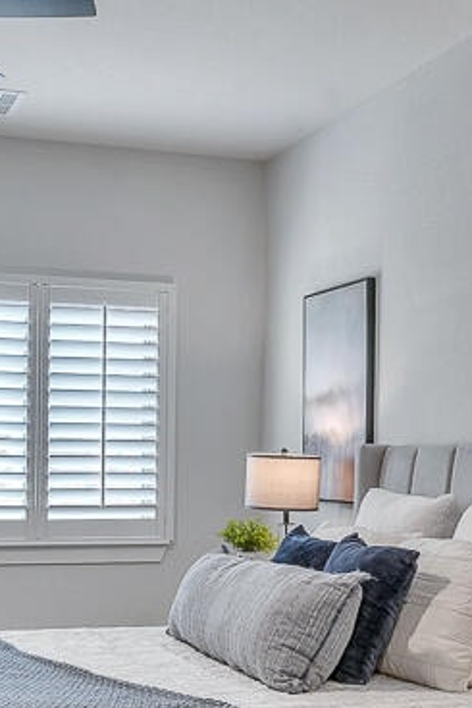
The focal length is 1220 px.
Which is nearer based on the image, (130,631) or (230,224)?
(130,631)

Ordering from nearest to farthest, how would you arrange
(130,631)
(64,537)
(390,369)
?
(130,631)
(390,369)
(64,537)

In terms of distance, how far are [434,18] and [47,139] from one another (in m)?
2.33

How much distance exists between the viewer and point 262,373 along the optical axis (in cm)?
641

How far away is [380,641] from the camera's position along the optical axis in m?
3.29

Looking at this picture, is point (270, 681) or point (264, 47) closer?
point (270, 681)

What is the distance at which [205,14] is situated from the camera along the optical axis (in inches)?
170

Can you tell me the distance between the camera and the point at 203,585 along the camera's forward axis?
12.5 feet

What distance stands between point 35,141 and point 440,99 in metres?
2.19

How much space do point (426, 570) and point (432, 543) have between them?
0.13 meters

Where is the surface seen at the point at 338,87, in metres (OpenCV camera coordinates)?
(0.42, -1.09, 5.17)

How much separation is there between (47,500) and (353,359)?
66.7 inches

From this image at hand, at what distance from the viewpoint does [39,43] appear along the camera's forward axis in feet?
15.1

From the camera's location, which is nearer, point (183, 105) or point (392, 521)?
point (392, 521)

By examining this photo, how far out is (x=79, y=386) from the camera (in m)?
6.00

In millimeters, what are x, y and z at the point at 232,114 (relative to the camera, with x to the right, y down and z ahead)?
(-20, -1063, 5585)

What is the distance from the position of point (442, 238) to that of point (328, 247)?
1075mm

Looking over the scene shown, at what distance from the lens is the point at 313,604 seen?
323 centimetres

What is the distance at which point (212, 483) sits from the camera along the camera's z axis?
247 inches

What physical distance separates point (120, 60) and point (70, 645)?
229cm

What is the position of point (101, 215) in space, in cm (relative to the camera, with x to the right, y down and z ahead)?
(-67, -69, 615)

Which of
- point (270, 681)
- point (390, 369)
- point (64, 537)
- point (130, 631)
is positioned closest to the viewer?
point (270, 681)

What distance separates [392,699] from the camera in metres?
3.08
